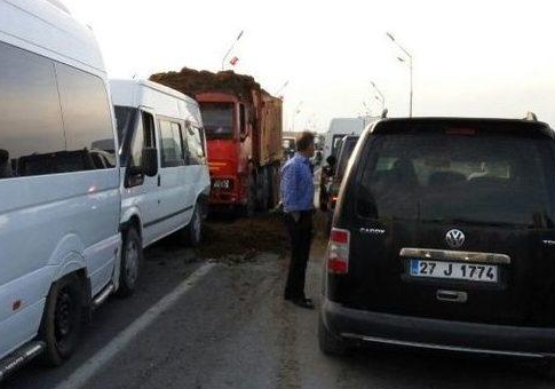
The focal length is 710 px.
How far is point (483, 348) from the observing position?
449 cm

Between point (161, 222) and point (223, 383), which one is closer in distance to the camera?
point (223, 383)

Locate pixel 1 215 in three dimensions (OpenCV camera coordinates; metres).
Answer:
(-1.46, 0.11, 3.70)

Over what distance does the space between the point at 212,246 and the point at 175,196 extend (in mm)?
1483

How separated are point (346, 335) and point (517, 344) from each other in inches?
42.8

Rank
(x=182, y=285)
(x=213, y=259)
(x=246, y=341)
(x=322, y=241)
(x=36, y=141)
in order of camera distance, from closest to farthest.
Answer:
1. (x=36, y=141)
2. (x=246, y=341)
3. (x=182, y=285)
4. (x=213, y=259)
5. (x=322, y=241)

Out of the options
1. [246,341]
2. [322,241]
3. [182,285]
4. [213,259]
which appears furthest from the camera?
[322,241]

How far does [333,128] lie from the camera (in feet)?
69.8

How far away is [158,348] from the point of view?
5469 mm

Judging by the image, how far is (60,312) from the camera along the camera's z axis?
16.3 ft

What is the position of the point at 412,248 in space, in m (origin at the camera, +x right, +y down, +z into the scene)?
(0.87, 0.35, 4.58)

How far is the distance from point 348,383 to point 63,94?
2789 mm

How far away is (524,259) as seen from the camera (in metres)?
4.47

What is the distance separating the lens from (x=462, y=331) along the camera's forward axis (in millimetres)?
4518

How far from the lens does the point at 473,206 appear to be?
4.59 metres

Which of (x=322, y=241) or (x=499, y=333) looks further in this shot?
(x=322, y=241)

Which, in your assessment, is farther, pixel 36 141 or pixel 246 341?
pixel 246 341

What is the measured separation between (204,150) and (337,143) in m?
8.35

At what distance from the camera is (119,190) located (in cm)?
613

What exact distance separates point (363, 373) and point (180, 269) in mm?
4261

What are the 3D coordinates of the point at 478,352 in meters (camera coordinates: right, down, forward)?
(1.28, 1.01, 4.53)

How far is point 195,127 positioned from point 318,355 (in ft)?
20.3

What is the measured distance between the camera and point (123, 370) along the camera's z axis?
4.94 meters
